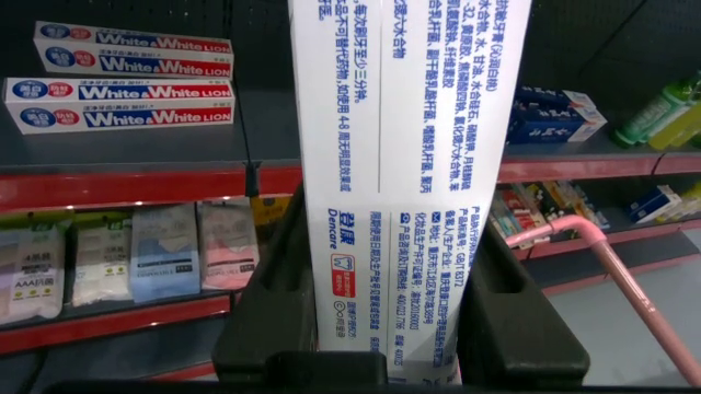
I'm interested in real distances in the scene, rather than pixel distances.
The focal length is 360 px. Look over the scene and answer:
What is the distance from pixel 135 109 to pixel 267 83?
19.7cm

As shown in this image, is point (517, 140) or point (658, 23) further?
point (658, 23)

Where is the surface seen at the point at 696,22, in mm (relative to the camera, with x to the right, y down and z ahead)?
(1060, -548, 1079)

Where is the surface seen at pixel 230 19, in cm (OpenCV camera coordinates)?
(-19.2, -29.9, 58.0)

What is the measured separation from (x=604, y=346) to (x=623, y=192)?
2.263 ft

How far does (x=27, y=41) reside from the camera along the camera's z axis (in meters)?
0.448

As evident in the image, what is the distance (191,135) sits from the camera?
42.7 centimetres

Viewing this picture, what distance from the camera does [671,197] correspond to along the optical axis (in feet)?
4.073

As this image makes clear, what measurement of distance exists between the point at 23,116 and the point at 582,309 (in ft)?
6.433

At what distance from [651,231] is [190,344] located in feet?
5.449

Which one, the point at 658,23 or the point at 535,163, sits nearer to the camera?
the point at 535,163

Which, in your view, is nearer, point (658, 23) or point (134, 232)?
point (134, 232)

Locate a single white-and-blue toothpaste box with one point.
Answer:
(411, 186)

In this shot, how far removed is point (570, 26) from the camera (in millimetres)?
930

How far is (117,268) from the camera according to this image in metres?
0.696

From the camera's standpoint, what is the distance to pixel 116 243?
2.370 ft

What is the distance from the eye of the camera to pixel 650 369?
1.561m

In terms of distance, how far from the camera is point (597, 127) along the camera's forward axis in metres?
0.682
